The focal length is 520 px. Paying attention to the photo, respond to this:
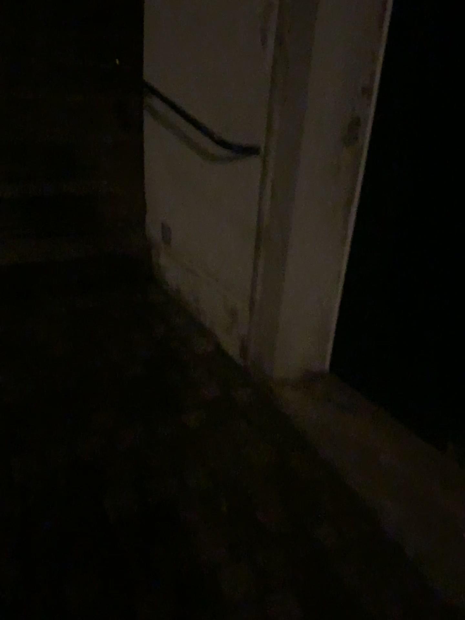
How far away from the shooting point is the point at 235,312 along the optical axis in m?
1.87

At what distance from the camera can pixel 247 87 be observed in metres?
1.60

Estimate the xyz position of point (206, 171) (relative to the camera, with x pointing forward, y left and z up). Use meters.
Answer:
(1.90, 0.09, 0.48)

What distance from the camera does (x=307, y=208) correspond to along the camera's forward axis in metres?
1.48

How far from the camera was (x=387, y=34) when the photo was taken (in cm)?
137

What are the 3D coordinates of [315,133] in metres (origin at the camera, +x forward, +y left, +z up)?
(1.39, -0.22, 0.46)

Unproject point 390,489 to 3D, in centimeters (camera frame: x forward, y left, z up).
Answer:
(136, -41, -49)

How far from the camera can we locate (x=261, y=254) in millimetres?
1668

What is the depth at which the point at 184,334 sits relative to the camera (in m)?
2.09

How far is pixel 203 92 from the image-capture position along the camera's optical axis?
5.99 ft

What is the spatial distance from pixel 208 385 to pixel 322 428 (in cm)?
45

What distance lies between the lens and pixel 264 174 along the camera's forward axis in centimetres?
158

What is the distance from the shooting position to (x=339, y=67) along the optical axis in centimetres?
135

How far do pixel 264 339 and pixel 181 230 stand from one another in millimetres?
668
